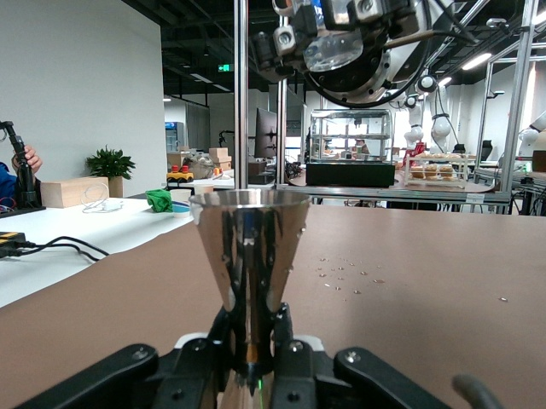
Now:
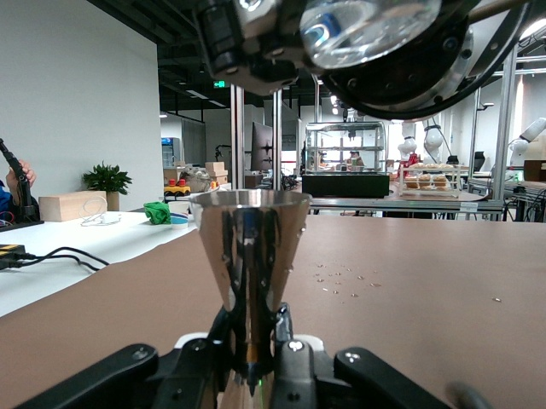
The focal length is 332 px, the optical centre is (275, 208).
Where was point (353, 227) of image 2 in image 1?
[357, 219]
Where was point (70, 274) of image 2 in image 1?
[70, 264]
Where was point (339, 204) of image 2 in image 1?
[344, 194]
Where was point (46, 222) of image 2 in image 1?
[48, 208]
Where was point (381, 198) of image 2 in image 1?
[386, 187]
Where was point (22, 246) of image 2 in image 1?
[22, 234]
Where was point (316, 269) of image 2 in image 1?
[319, 263]
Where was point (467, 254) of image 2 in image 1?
[473, 249]
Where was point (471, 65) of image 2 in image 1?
moved
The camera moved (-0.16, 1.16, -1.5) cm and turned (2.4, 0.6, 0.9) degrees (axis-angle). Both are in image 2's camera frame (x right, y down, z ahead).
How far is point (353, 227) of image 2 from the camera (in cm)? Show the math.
In image 1: (357, 219)
Lens distortion: small
With the camera's turn undone = (357, 219) rotated by (-2.4, -0.6, -0.9) degrees = (354, 232)
Shift in y = 232 − 227 = 5 px, too small to triangulate
Depth by eye ≈ 103.7 cm
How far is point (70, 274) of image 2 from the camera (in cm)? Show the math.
In image 1: (70, 264)
Lens distortion: small
With the camera's turn undone = (70, 264) rotated by (-2.4, -0.6, -0.9) degrees = (64, 282)
Shift in y = 282 − 274 = 8 px, too small to triangulate
Depth by eye ≈ 63.5 cm
